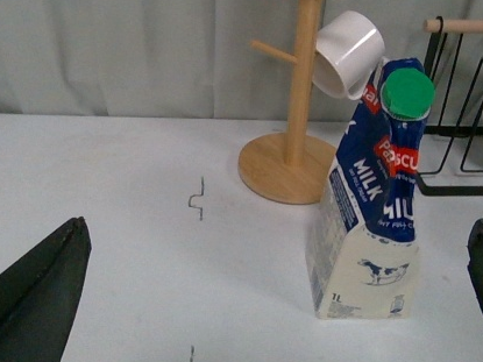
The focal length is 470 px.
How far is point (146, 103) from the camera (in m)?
0.623
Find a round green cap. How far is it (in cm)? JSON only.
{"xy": [407, 94], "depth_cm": 28.0}
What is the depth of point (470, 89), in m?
0.549
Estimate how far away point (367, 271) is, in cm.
33.0
